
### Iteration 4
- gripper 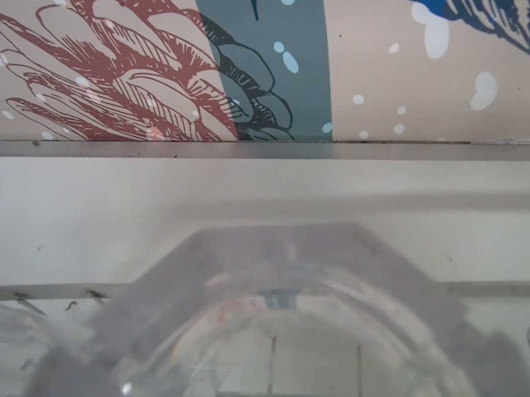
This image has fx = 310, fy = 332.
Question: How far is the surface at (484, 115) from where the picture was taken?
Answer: Approximately 22.4 cm

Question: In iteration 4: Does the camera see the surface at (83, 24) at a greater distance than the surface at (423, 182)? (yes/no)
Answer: Yes


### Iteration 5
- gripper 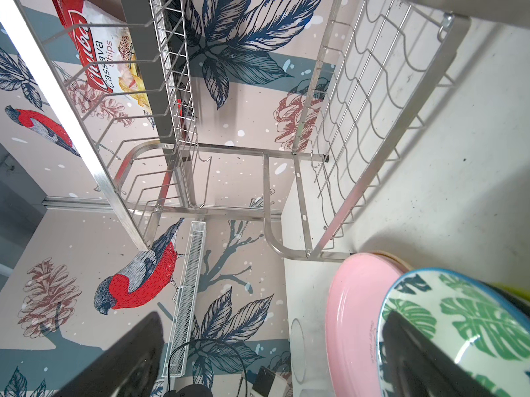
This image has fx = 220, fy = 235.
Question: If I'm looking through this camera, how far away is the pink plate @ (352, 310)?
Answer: Approximately 31.4 cm

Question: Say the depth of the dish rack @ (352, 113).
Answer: Approximately 40.4 cm

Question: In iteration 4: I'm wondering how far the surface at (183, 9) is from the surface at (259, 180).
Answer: Approximately 12.0 cm

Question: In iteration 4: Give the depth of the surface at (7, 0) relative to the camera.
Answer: Approximately 25.5 cm

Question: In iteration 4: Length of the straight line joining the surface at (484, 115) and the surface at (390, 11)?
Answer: Approximately 10.8 cm

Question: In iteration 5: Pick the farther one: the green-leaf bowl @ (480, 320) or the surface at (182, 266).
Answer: The surface at (182, 266)

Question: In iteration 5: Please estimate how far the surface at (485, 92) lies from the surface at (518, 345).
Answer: Approximately 17.8 cm

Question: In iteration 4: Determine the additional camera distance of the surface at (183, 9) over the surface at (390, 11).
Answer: Approximately 3.4 cm

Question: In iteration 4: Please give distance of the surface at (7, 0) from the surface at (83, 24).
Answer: Approximately 5.0 cm

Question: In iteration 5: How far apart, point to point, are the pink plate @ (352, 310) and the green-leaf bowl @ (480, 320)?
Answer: Approximately 20.4 cm

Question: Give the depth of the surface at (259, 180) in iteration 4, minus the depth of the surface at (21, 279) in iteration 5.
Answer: -54.1 cm

